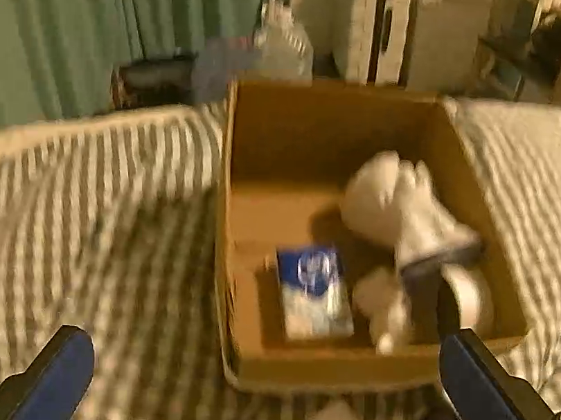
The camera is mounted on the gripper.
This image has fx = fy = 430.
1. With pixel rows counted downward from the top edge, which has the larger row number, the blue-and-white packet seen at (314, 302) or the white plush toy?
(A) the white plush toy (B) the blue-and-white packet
B
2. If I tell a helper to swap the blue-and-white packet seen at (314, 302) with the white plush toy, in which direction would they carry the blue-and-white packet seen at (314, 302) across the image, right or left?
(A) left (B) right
B
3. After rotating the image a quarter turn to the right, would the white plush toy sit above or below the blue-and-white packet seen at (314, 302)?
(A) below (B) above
A
